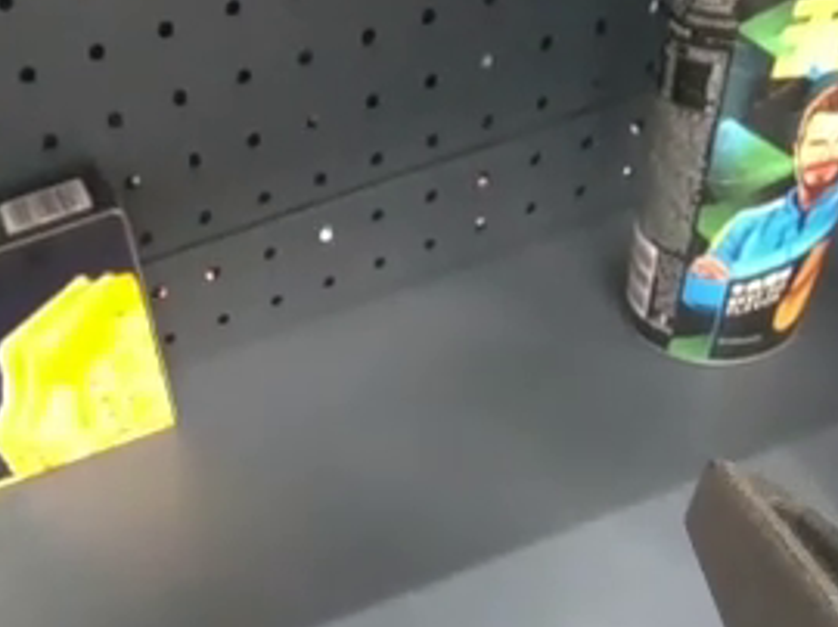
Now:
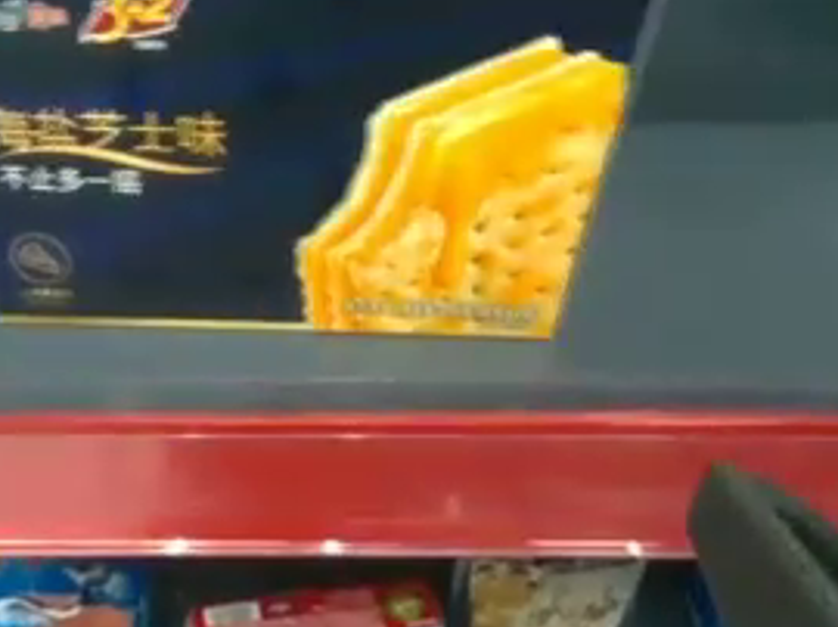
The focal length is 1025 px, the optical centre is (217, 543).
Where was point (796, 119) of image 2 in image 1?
[508, 542]
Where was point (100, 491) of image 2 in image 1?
out of view
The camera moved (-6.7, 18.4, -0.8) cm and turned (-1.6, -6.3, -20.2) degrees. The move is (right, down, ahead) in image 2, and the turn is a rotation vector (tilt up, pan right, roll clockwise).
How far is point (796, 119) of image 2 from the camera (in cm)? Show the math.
Match in image 1: (508, 542)
Lens distortion: small
Corrected for the turn = (508, 542) rotated by (1.6, 6.3, 20.2) degrees = (618, 638)
Shift in y = 638 - 119 = 519 px
Pixels from centre = 638 - 543 = 95 px
Depth = (focal length * move down - pixels from centre * move ahead) / shift = (1025 * 18.4 - 95 * (-0.8)) / 519 = (18860 - (-76)) / 519 = 18936 / 519 = 36.5 cm
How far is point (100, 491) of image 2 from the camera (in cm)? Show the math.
Match in image 1: out of view, so can't triangulate
Estimated depth ~ 27.9 cm
